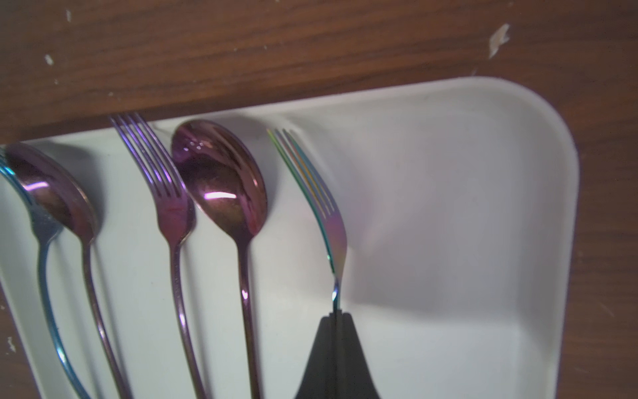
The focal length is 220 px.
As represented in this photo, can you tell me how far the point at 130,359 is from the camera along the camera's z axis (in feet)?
0.504

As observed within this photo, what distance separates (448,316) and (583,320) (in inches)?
2.07

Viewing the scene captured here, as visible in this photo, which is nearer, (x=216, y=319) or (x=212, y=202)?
(x=212, y=202)

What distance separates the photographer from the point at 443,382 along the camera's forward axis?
110 millimetres

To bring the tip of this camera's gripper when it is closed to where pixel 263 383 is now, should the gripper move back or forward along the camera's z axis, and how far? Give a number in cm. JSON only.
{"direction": "forward", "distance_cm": 3.8}

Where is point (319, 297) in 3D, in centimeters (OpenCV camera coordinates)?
(-0.2, 4.7, 11.6)

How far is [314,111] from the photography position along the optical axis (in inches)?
3.76

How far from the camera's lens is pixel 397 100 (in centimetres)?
9.0

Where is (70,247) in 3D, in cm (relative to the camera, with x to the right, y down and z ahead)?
(-16.6, 2.8, 14.6)

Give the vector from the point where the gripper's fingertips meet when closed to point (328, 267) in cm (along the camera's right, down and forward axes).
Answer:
(0.2, -2.0, 1.7)

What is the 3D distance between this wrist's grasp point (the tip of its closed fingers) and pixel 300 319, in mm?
30

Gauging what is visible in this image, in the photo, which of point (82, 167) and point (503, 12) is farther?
point (82, 167)

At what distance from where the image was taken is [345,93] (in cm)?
9.8

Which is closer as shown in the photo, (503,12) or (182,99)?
(503,12)

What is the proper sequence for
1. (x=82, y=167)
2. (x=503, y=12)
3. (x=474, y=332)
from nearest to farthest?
(x=503, y=12) < (x=474, y=332) < (x=82, y=167)

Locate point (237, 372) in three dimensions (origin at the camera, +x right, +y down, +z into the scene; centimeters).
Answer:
(-5.2, 9.7, 13.5)

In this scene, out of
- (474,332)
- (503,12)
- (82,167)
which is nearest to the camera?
(503,12)

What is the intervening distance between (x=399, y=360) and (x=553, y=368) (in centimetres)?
6.1

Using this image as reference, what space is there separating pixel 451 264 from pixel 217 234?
0.385 feet

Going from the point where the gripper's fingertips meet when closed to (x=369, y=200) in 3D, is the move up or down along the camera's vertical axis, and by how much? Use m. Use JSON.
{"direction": "up", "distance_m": 0.051}

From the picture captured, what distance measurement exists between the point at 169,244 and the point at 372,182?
113 millimetres

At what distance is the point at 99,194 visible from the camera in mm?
133

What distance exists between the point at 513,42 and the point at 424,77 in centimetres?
3.1

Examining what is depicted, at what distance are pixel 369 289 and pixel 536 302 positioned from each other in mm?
69

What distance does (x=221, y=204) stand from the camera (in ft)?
0.319

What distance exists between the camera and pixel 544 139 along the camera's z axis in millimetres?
81

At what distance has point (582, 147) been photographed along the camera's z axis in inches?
3.27
